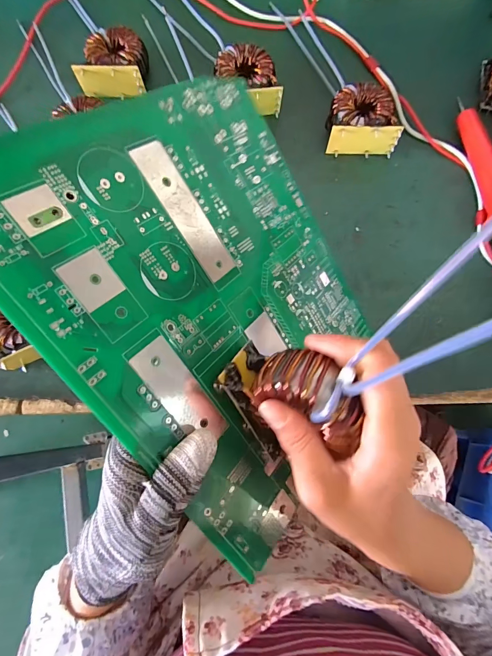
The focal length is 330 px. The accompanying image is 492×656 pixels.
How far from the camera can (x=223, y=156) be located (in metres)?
0.233

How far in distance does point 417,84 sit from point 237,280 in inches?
16.70

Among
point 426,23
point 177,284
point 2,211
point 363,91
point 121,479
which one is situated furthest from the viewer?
point 426,23

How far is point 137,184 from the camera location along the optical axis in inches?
7.60

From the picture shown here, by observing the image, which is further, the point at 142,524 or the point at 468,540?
the point at 468,540

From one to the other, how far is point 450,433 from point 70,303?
1.609 feet

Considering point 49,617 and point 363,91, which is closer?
point 49,617

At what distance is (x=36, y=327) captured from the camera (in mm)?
155

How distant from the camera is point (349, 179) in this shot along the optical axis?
1.273 ft

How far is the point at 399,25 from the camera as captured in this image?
458mm

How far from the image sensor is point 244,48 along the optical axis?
38.5 centimetres

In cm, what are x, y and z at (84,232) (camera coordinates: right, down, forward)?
(-8.4, -5.0, 17.3)

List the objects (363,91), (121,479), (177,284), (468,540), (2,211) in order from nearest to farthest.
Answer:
(2,211) < (121,479) < (177,284) < (468,540) < (363,91)

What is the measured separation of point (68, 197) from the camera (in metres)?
0.170

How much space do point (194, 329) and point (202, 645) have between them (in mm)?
188

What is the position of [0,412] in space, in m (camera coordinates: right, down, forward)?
(-0.235, 0.080, 0.318)

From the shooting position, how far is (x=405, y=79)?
44.2cm

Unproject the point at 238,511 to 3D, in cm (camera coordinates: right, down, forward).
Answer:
(-0.5, 11.8, 21.5)

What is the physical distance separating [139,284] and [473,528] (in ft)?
1.015

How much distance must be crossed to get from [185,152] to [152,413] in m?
0.163

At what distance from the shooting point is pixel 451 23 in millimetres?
458

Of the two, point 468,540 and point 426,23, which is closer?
point 468,540

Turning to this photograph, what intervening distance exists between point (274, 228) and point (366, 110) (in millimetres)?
229
